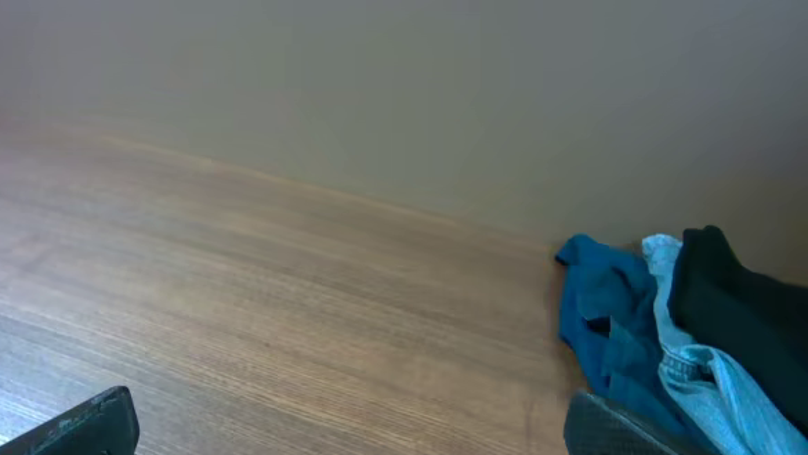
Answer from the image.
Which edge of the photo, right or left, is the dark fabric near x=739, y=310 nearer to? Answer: right
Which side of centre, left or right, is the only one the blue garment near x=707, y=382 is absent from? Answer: left
